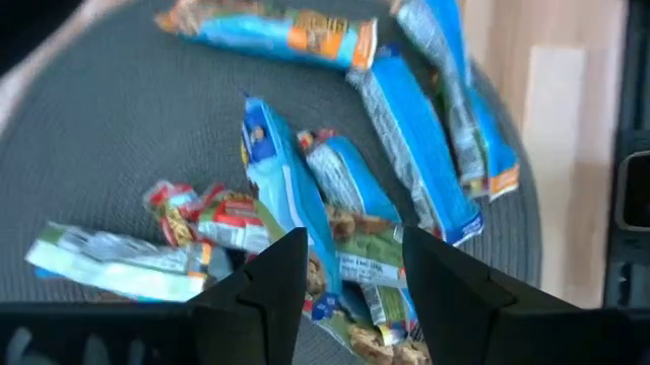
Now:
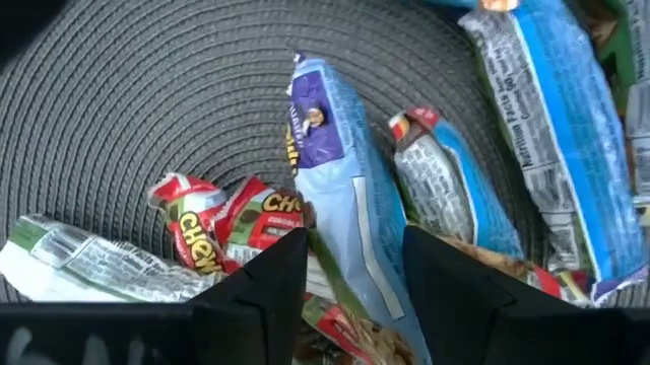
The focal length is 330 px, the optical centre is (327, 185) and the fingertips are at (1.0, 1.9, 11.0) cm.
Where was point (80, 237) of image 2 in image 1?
[92, 233]
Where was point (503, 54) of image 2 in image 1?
[371, 93]
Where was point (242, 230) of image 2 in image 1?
[208, 212]
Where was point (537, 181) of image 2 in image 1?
[403, 171]
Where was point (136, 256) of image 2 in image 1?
[134, 242]
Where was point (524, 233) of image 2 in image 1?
[398, 205]
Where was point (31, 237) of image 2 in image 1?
[56, 235]
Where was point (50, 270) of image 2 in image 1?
[71, 255]
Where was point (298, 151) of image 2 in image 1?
[248, 155]
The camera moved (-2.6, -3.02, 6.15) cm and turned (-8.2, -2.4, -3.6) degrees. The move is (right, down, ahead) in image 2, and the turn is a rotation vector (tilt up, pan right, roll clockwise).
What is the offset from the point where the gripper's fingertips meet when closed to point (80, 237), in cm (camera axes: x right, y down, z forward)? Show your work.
Match in image 1: (92, 233)
Lens distortion: small
Corrected for the turn = (92, 233) rotated by (8.2, 2.4, 3.6) degrees = (113, 171)
Disparity in y = 171 - 237 = -66 px
Pixels from centre = 171 - 185 = -14 px
Depth = (focal length * move down - pixels from centre * move ahead) / disparity = (330 * (-3.02) - (-14) * 6.15) / (-66) = (-996.6 - (-86.1)) / (-66) = -910.5 / (-66) = 13.8 cm
Right of the camera ≈ -10.5 cm
Down from the camera ≈ 2.2 cm
From the fingertips = (right, down, depth) - fingertips = (-10.5, 2.2, 13.8) - (1.0, 1.9, 11.0) = (-11.5, 0.3, 2.8) cm
Between the fingers? no
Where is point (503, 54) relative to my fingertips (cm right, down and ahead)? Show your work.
Match in image 1: (371, 93)
Lens distortion: small
Corrected for the turn = (371, 93) rotated by (8.2, 2.4, 3.6) degrees = (395, 42)
Disparity in x = 395 - 503 = -108 px
Pixels from centre = 395 - 327 = 68 px
Depth = (focal length * move right - pixels from centre * move ahead) / disparity = (330 * (-2.6) - 68 * 6.15) / (-108) = (-858 - 418.2) / (-108) = -1276.2 / (-108) = 11.8 cm
Right of the camera = (x - centre x) * depth / focal length = (503 - 327) * 11.8 / 330 = 6.3 cm
Down from the camera = (y - centre y) * depth / focal length = (54 - 185) * 11.8 / 330 = -4.7 cm
From the fingertips = (right, down, depth) - fingertips = (6.3, -4.7, 11.8) - (1.0, 1.9, 11.0) = (5.3, -6.6, 0.8) cm
Between the fingers? no
